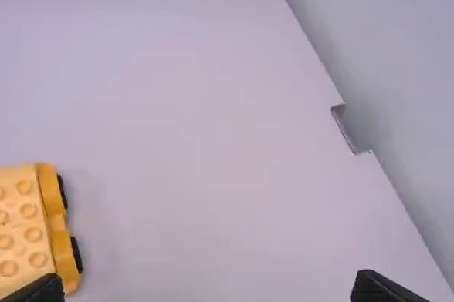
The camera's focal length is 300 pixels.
Keeping the gripper fixed, to line up with it the pale yellow plastic block at (17, 232) would have to be pushed in this view to the right.
The yellow car at (15, 205) is out of line with the gripper, and to fix that it must be moved in the image to the right.
